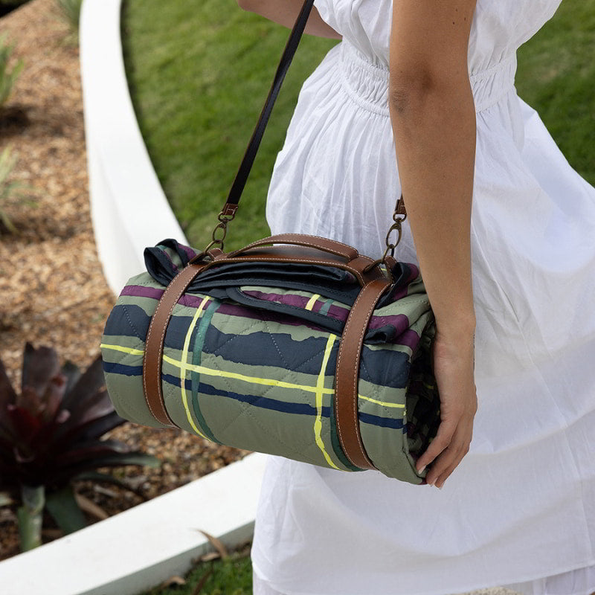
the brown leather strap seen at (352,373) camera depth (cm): 116
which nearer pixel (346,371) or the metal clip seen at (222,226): pixel (346,371)
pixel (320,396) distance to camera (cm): 118
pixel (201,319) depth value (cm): 124
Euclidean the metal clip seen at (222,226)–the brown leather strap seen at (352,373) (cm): 27
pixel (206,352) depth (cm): 123
